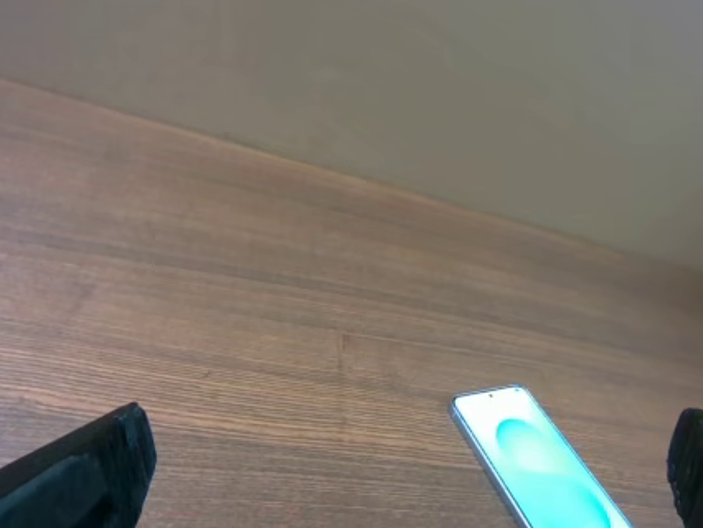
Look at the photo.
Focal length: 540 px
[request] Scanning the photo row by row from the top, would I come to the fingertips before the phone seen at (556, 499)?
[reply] Yes.
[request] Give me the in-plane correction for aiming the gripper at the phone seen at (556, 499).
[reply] Roughly 8 cm right and 21 cm down.
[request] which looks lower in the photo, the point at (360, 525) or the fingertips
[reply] In the photo, the point at (360, 525) appears lower than the fingertips.
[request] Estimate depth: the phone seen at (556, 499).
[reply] Its depth is about 32 cm.
